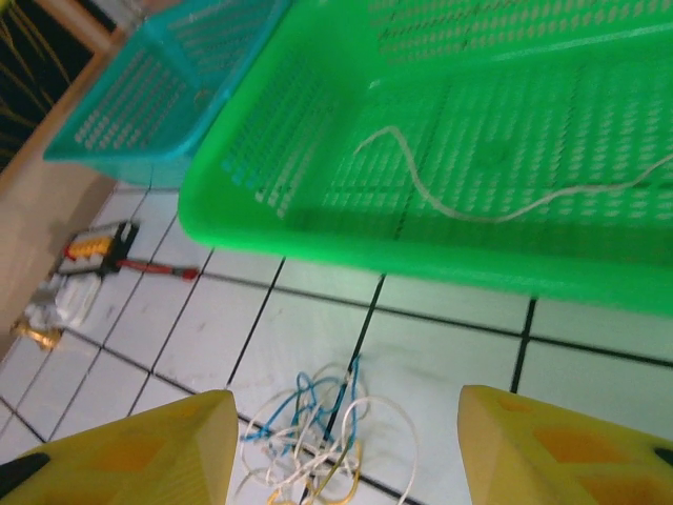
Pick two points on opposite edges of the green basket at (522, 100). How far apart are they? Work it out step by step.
Actual size: about 30.0 cm
Edge pixels: (196, 157), (663, 157)
Size in pixels = 663 - 196 = 467 px
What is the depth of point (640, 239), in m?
0.22
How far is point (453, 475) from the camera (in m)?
0.21
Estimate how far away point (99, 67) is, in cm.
66.4
